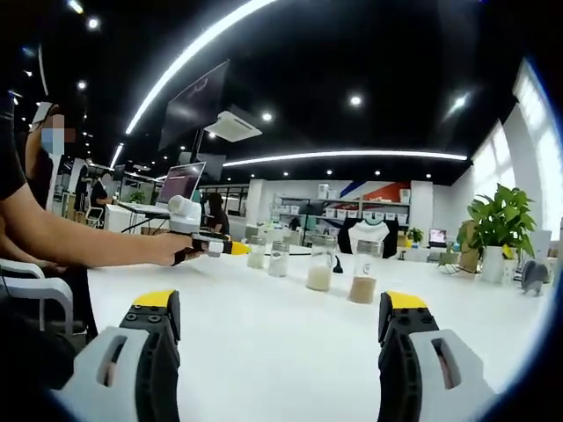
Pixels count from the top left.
Prompt: For this image, determine the depth of pixel (244, 191). In metres, please. Tell me briefly.
Response: Pixel (244, 191) appears at a camera distance of 5.94 m.

Prompt: Distance of the brown-filled bottle located at (362, 272) from camera < 0.2 m? Reply YES or NO.
Response: NO

Prompt: Which is closer: pixel (216, 76), pixel (245, 54)? Answer in a sentence.
Response: The nearer to the camera, of pixel (216, 76) and pixel (245, 54), is pixel (216, 76).

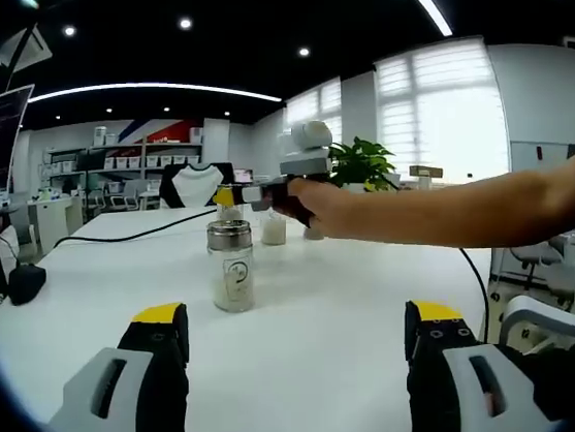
Prompt: For this image, determine the depth of pixel (470, 140). In metres, please. Tell me briefly.
Response: Pixel (470, 140) appears at a camera distance of 1.55 m.

Prompt: Distance of the white table located at (312, 357) from camera < 0.089 m? Reply YES or NO.
Response: NO

Prompt: Which is closer: the potted plant located at (361, 162), pixel (438, 125)? Answer in a sentence.
Response: The nearer to the camera, of the potted plant located at (361, 162) and pixel (438, 125), is the potted plant located at (361, 162).

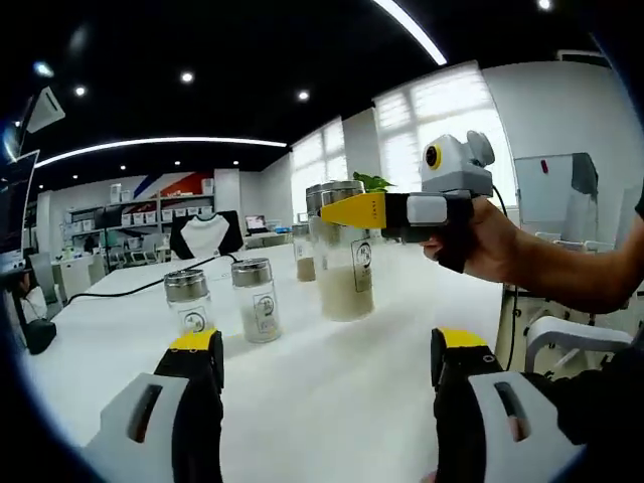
Prompt: For this image, determine the depth of pixel (420, 306). In metres, please. Tell me briefly.
Response: Pixel (420, 306) appears at a camera distance of 0.26 m.

Prompt: Distance of the tall seasoning bottle located at (344, 264) from camera < 0.09 m? Reply YES or NO.
Response: NO

Prompt: Which is closer: pixel (240, 359), pixel (492, 312)? Answer in a sentence.
Response: The nearer to the camera, of pixel (240, 359) and pixel (492, 312), is pixel (240, 359).

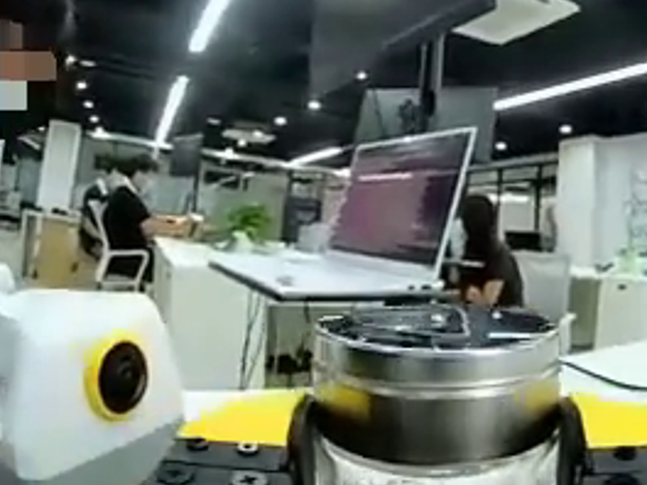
Prompt: For this image, determine the depth of the laptop located at (405, 197). In metres, please. Answer in a sentence.
Response: The laptop located at (405, 197) appears at a camera distance of 0.83 m.

Prompt: Distance of pixel (638, 8) from camera < 1 m? Reply YES or NO.
Response: NO

Prompt: Which is closer: pixel (591, 476), pixel (476, 255)? Answer in a sentence.
Response: The nearer to the camera, of pixel (591, 476) and pixel (476, 255), is pixel (591, 476).

